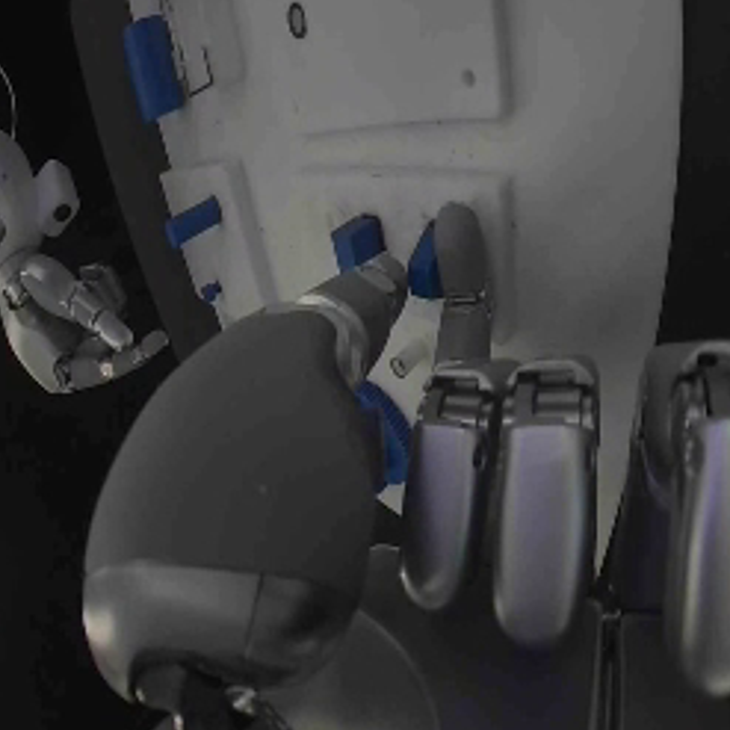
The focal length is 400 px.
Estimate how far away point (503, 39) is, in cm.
10.1
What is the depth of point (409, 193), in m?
0.141
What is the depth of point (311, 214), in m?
0.187
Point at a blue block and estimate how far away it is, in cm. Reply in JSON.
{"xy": [146, 39], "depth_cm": 22.1}
